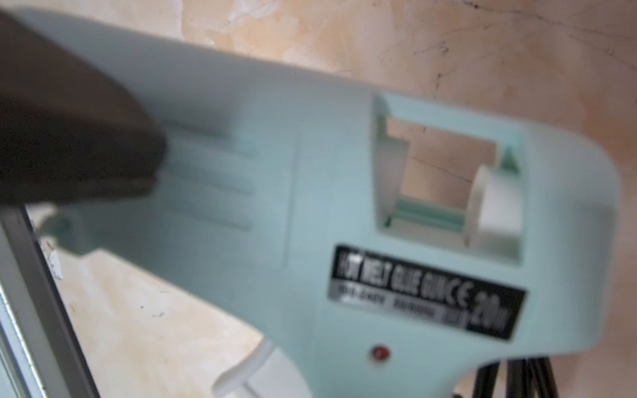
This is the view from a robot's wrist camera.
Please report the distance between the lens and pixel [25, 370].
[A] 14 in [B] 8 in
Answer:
[B]
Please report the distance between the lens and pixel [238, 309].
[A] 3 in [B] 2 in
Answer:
[A]
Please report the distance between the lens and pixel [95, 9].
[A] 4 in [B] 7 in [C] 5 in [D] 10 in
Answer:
[B]
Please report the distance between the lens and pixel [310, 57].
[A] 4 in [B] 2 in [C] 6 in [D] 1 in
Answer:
[C]
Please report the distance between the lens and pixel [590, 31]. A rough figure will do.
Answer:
5 in.
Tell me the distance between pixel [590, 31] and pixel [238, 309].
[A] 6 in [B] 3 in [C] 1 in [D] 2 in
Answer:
[A]
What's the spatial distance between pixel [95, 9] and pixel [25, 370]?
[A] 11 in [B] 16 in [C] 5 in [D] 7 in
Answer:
[D]
